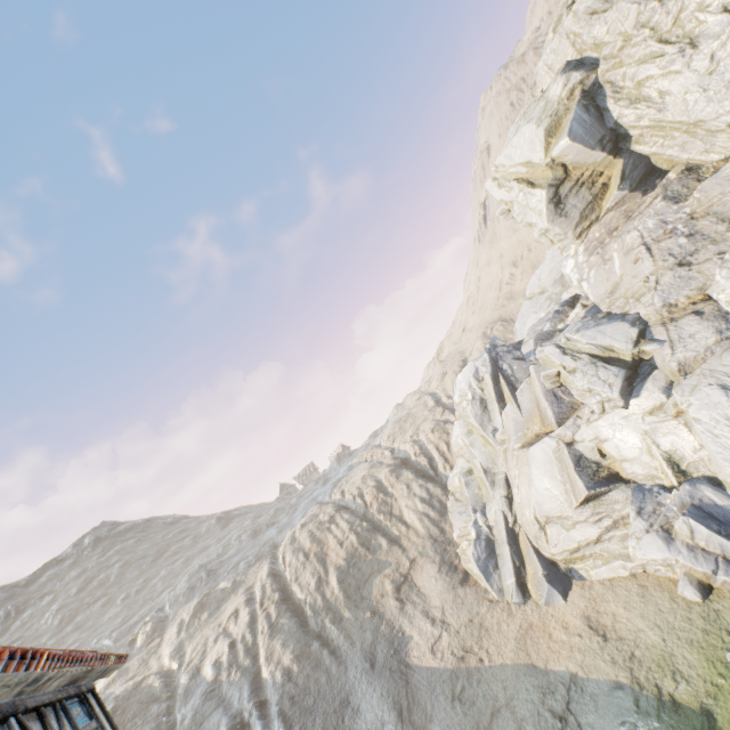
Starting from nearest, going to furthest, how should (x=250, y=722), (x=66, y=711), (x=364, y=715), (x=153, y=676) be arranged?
(x=66, y=711) → (x=364, y=715) → (x=250, y=722) → (x=153, y=676)

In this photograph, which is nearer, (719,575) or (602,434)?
(719,575)

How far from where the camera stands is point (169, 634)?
128 feet

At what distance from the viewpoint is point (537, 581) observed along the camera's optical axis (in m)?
18.9

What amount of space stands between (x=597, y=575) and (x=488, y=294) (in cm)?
4669

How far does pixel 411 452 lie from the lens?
4000 centimetres

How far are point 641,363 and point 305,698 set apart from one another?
87.2 ft

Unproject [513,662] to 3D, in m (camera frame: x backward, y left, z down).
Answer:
(-16.75, -6.83, 13.64)

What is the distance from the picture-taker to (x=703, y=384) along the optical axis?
1516 cm

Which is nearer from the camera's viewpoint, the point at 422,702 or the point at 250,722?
the point at 422,702

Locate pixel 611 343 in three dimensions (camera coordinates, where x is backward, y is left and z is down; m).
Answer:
(-18.91, -12.79, -1.09)

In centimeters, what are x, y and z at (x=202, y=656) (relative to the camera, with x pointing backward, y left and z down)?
(-3111, 1385, 2484)

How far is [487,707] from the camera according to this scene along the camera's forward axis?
1594cm

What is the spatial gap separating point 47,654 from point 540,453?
2258cm

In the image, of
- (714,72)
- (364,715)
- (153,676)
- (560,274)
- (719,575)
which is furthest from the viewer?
(153,676)

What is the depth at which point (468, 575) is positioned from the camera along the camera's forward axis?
899 inches

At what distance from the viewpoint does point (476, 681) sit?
681 inches

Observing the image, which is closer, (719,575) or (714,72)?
(719,575)

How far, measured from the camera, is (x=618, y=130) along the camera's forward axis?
66.0 ft

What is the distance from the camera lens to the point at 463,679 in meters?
17.8

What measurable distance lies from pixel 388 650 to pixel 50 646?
209 ft

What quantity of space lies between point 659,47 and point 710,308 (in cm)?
1243

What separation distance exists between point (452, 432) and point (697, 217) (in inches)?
925
